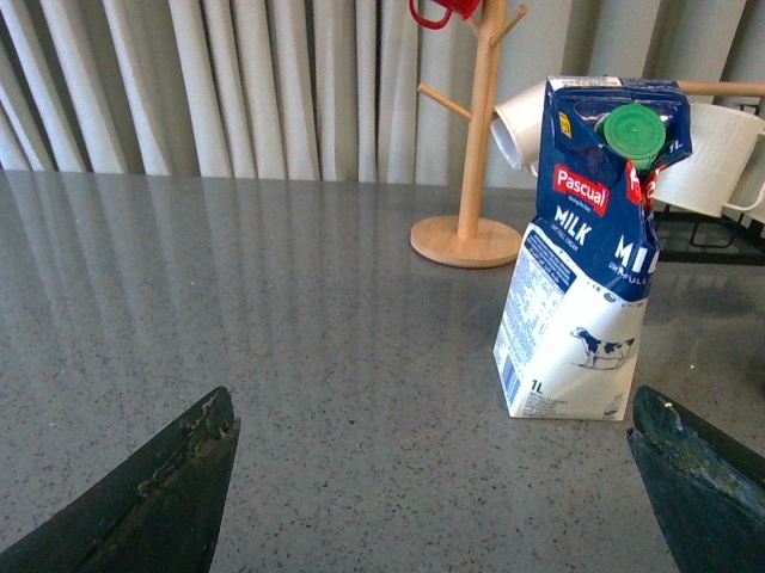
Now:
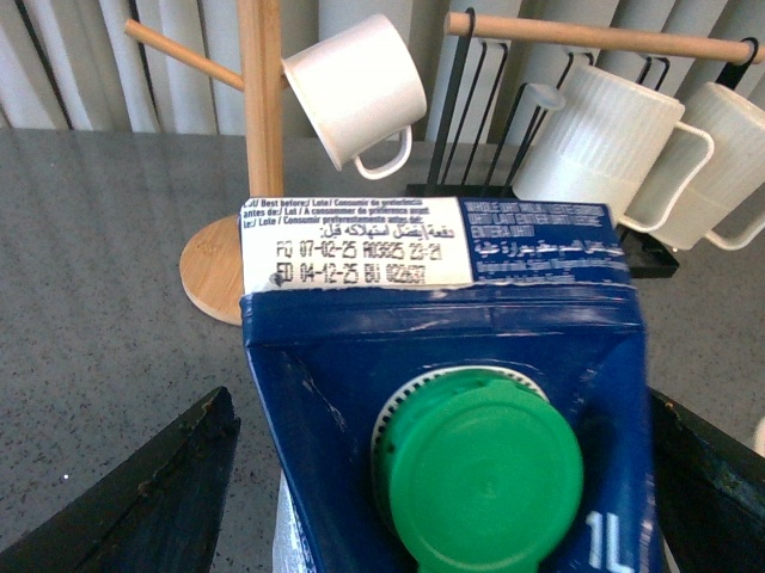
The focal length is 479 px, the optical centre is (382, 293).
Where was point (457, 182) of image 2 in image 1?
hidden
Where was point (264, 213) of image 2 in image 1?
[556, 78]
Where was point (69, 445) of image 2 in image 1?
[367, 303]
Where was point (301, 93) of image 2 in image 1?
[506, 120]
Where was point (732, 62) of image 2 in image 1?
out of view
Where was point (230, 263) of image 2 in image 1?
[442, 235]
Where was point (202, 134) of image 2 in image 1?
[404, 183]
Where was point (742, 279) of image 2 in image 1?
out of view
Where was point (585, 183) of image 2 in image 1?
[692, 176]
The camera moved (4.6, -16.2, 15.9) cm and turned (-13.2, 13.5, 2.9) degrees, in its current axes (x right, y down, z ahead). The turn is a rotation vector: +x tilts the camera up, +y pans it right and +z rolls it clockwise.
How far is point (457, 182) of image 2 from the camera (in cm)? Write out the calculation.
Same point in image 1: hidden, so can't triangulate
Estimated depth ≈ 48.6 cm
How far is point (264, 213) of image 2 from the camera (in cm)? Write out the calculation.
Same point in image 1: (556, 78)
Lens distortion: small
With the camera's turn undone = (556, 78) rotated by (13.2, -13.5, -2.9) degrees = (437, -62)
Disparity in y = -62 - 213 = -275 px
Pixels from centre = -62 - 293 = -355 px
Depth = (focal length × move down - pixels from centre × move ahead) / disparity = (479 × (-16.2) - (-355) × 15.9) / (-275) = (-7759.8 - (-5644.5)) / (-275) = -2115.3 / (-275) = 7.7 cm
